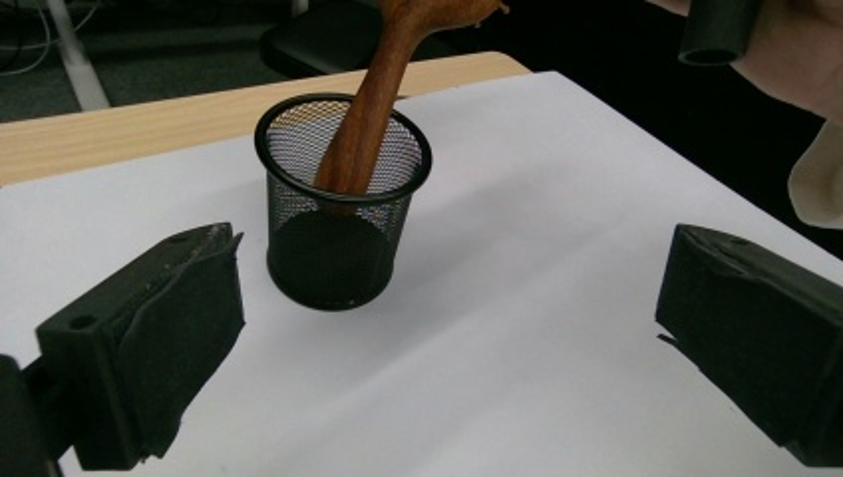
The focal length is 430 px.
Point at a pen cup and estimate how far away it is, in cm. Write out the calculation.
Location: (335, 231)
Opposite edges: (269, 201), (408, 201)
Span in pixels = 408 - 269 = 139 px
Real span ≈ 7.1 cm
Depth = focal length * real span / span in pixels = 430 * 7.1 / 139 = 22.0 cm
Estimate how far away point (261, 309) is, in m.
0.26
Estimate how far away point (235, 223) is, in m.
0.29
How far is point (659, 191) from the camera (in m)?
0.45
